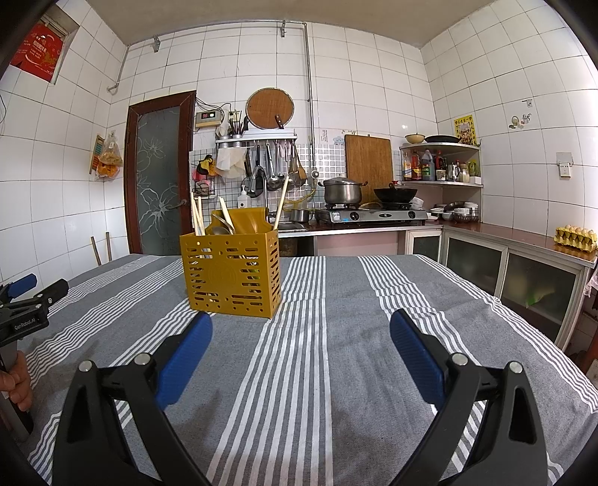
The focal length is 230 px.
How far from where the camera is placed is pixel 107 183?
55.12 inches

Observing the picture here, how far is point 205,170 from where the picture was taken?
4.492ft

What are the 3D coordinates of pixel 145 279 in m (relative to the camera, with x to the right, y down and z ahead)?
(-0.379, 0.082, 0.472)

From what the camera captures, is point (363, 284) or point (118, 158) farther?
point (118, 158)

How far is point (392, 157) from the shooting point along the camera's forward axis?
1.781 metres

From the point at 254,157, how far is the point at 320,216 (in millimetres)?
638

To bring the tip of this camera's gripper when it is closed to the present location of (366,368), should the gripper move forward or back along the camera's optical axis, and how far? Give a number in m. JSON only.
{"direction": "forward", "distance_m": 0.081}

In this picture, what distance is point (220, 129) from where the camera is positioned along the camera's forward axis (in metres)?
1.466

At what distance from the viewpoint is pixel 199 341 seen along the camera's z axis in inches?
3.45

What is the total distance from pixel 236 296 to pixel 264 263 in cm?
7.5

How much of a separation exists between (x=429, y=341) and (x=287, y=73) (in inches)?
80.28

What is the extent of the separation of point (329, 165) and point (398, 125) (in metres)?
0.812

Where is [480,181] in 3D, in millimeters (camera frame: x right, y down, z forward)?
(1478, -530, 1396)

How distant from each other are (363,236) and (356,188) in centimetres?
31.0

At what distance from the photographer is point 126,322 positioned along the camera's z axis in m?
0.283

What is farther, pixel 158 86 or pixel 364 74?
pixel 364 74

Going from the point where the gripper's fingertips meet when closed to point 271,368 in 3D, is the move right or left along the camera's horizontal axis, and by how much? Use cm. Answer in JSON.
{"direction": "left", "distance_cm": 3.1}

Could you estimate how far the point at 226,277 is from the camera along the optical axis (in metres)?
0.334

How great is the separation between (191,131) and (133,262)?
1.303 meters

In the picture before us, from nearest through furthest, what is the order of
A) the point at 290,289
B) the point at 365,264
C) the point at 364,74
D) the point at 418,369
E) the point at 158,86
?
the point at 418,369 < the point at 290,289 < the point at 365,264 < the point at 158,86 < the point at 364,74

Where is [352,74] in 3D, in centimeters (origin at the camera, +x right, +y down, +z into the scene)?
(47.2, -152.2, 158.3)

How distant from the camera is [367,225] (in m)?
1.273

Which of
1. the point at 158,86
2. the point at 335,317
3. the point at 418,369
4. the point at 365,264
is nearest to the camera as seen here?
the point at 418,369

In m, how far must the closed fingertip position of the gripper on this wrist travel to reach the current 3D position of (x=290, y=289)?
0.312

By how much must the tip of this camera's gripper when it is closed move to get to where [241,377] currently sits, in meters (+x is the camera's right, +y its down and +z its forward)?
(-0.061, 0.100, 0.077)

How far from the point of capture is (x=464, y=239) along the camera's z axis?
114.3 centimetres

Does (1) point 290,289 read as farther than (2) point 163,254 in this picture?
No
